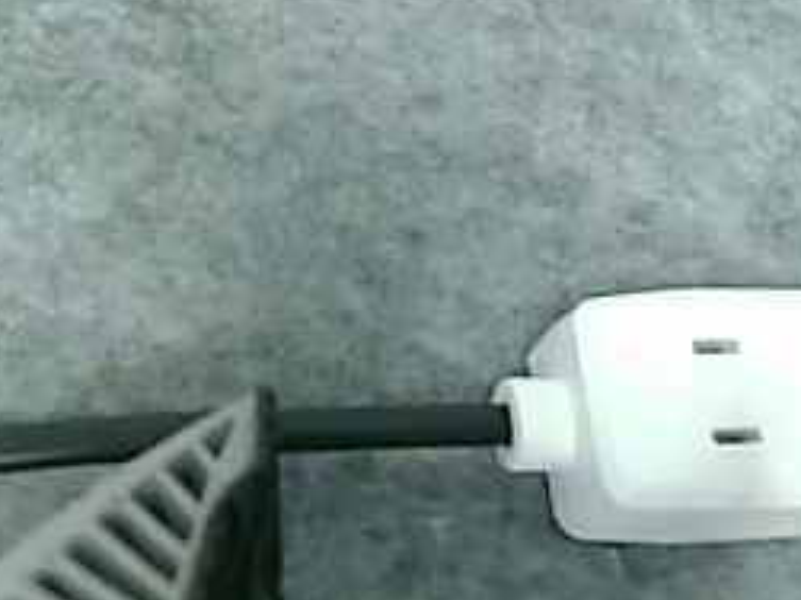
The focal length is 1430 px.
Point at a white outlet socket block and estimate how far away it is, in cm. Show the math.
Pixel: (681, 413)
Endpoints: (718, 292), (718, 540)
Size in pixels = 540 - 292 = 248 px
Actual size: about 3.1 cm
Depth = focal length * actual size / size in pixels = 1430 * 3.1 / 248 = 17.9 cm
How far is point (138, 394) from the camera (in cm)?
17.7
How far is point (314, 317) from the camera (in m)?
0.189
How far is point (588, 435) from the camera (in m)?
0.175
